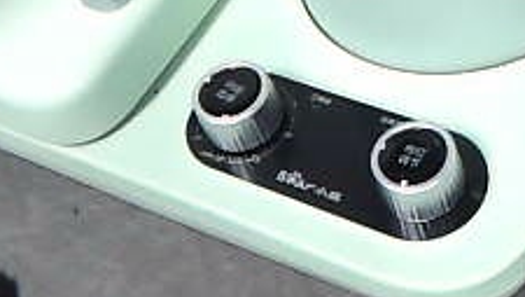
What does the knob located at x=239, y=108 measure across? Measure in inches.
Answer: 1.3 in.
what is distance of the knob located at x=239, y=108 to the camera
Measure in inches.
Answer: 16.7 in.
